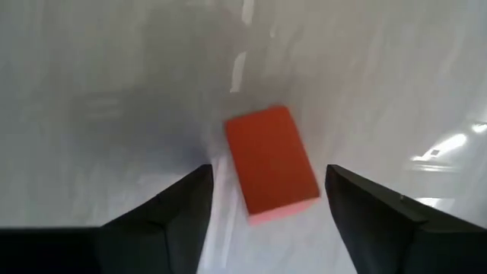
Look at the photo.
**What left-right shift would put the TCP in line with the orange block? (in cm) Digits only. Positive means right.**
+0.2

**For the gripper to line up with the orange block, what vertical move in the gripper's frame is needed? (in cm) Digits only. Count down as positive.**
-0.7

